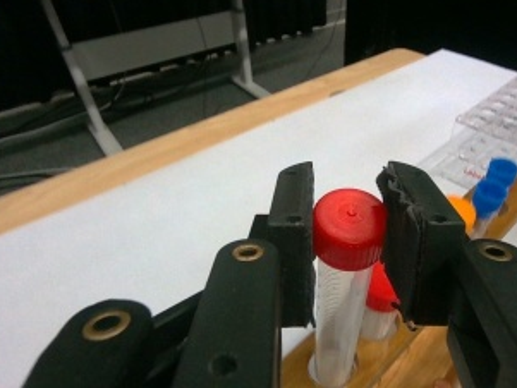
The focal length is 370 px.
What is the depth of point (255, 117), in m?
0.548
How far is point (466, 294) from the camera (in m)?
0.068
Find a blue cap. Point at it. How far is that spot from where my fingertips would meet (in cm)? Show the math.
Where the fingertips would meet: at (346, 207), depth ~ 11.4 cm
Blue cap: at (490, 193), depth ~ 20.0 cm
Forward = object depth - fingertip depth = 20.0 - 11.4 = 8.6 cm
Right of the fingertips ~ 8.5 cm
Down from the fingertips ~ -0.2 cm
Distance = sqrt(forward**2 + right**2 + down**2) = sqrt(8.6**2 + 8.5**2 + (-0.2)**2) = 12.1 cm
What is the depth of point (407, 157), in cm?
43.6
